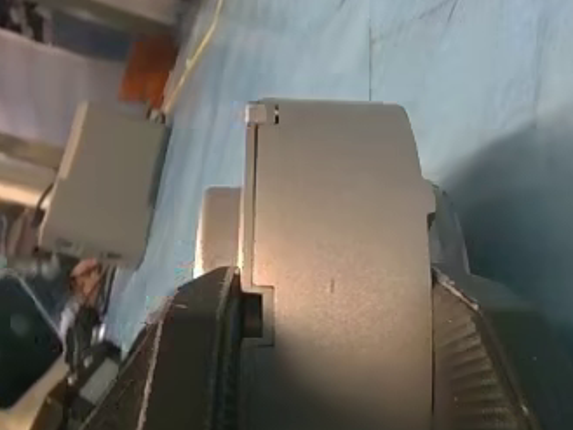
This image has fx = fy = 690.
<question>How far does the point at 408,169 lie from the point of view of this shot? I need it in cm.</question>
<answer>10.3 centimeters</answer>
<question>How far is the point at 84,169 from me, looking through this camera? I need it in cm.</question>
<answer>84.1 centimeters</answer>
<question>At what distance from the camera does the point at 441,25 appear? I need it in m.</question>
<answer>0.191 meters</answer>
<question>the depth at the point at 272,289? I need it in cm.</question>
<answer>9.1 centimeters</answer>
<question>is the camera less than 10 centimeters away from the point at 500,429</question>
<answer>Yes</answer>
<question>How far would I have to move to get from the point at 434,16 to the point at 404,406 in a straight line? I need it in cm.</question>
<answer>13.7 centimeters</answer>
